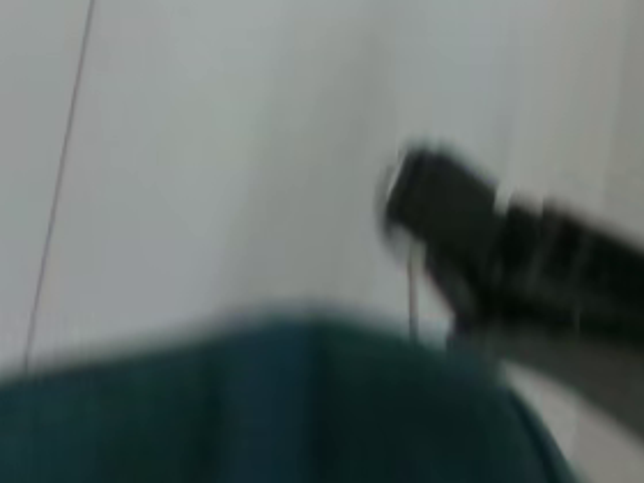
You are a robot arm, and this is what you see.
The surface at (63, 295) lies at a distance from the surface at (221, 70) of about 0.202 m.
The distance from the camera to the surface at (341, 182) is 1.048 m.
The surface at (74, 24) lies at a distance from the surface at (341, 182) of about 0.365 m.
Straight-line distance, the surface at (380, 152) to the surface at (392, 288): 0.122 m.
